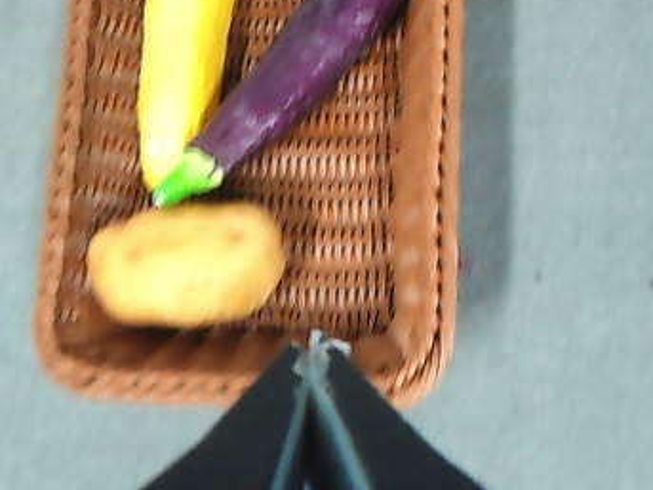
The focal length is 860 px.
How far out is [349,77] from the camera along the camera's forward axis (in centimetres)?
44.3

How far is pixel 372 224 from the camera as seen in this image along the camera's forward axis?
1.417 feet

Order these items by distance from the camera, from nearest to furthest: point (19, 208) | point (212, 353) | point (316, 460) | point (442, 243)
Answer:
point (316, 460) < point (442, 243) < point (212, 353) < point (19, 208)

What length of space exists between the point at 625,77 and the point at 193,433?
0.929ft

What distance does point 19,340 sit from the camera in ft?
1.546

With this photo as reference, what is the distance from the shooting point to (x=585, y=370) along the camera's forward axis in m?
0.413

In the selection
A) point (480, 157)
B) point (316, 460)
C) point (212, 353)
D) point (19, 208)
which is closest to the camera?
point (316, 460)

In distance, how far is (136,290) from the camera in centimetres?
38.8

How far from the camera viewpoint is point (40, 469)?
0.458m

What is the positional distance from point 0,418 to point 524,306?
0.925 ft

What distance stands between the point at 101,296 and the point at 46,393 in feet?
0.305

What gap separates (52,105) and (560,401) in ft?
1.045

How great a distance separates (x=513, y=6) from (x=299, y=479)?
15.07 inches

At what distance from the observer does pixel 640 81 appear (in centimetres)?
42.7

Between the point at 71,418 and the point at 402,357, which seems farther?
the point at 71,418

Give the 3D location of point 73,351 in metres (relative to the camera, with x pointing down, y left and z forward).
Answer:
(0.049, 0.117, 0.399)

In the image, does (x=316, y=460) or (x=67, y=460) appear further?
(x=67, y=460)

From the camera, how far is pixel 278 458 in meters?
0.094

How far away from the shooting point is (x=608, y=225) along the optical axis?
42.0 centimetres

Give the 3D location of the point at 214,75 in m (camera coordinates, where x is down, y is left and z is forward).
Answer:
(-0.085, 0.056, 0.423)

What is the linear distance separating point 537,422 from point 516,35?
0.640 ft

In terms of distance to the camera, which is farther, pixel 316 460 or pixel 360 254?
pixel 360 254

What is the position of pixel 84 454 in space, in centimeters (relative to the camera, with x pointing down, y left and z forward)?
(10.9, 12.6, 45.4)
